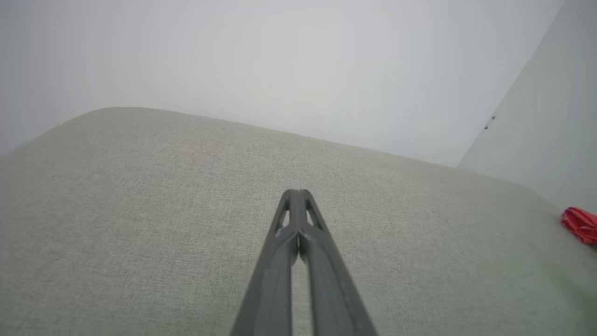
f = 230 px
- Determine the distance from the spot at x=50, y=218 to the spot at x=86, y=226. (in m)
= 0.038
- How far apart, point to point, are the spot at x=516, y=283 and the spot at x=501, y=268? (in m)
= 0.021
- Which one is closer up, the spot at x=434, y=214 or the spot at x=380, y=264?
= spot at x=380, y=264
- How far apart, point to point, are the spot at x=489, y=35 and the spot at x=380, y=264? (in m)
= 0.715
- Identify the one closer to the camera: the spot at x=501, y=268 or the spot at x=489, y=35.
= spot at x=501, y=268
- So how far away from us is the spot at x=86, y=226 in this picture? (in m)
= 0.214
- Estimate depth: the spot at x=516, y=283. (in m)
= 0.267
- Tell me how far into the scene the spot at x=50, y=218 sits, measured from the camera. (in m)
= 0.212
